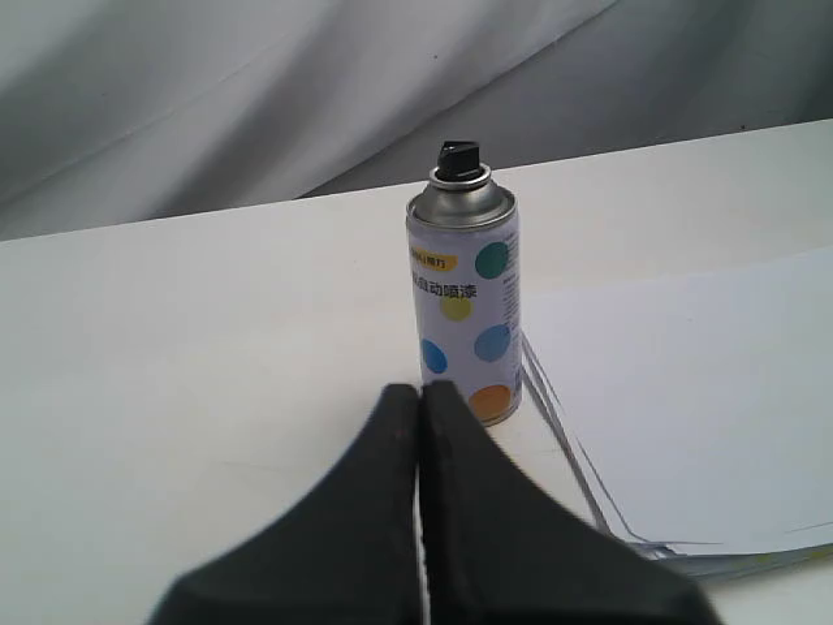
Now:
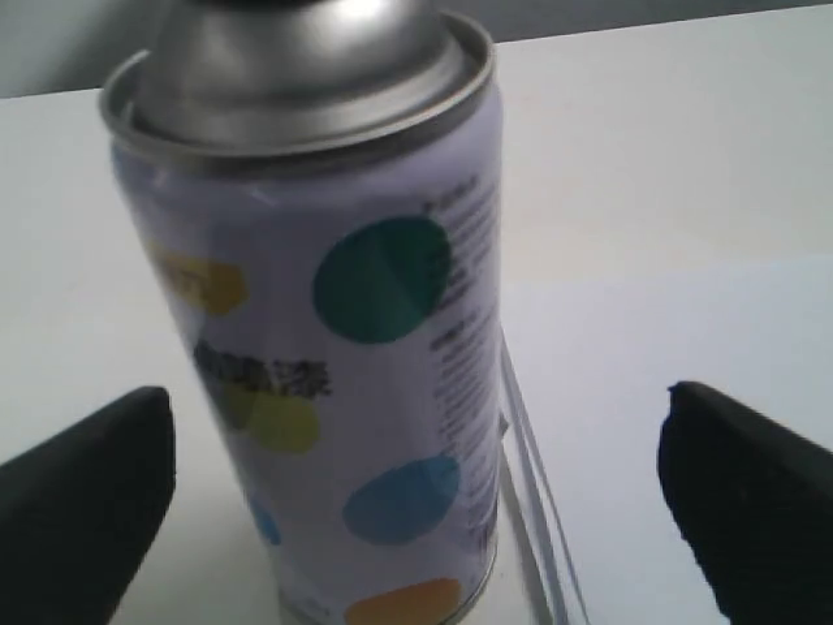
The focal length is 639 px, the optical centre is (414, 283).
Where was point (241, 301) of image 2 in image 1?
[455, 267]
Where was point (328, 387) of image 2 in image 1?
[475, 293]
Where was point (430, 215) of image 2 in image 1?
[504, 241]
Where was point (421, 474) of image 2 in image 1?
[499, 332]
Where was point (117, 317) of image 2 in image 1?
[308, 327]
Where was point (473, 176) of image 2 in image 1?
[513, 232]
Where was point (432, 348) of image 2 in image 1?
[503, 282]
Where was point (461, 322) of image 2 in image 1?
[511, 276]
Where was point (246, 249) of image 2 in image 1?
[459, 251]
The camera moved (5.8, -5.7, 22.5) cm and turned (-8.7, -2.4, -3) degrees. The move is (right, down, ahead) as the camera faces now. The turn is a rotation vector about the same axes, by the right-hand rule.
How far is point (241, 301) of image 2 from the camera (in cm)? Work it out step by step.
Match in image 1: (455, 267)
Lens distortion: small
Without the rotation = (455, 267) rotated by (8.7, 2.4, 3) degrees = (486, 172)
Parallax in x = 486 - 241 = 245 px
Pixels from centre = 486 - 414 = 72 px
Depth = (focal length * move right - pixels from centre * move ahead) / parallax = (639 * 5.8 - 72 * 22.5) / 245 = (3706.2 - 1620) / 245 = 2086.2 / 245 = 8.5 cm
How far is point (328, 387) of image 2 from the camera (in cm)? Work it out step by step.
Match in image 1: (475, 293)
Lens distortion: small
Without the rotation = (475, 293) rotated by (8.7, 2.4, 3) degrees = (505, 199)
Parallax in y = 199 - 387 = -188 px
Pixels from centre = 199 - 283 = -84 px
Depth = (focal length * move down - pixels from centre * move ahead) / parallax = (639 * (-5.7) - (-84) * 22.5) / (-188) = (-3642.3 - (-1890)) / (-188) = -1752.3 / (-188) = 9.3 cm
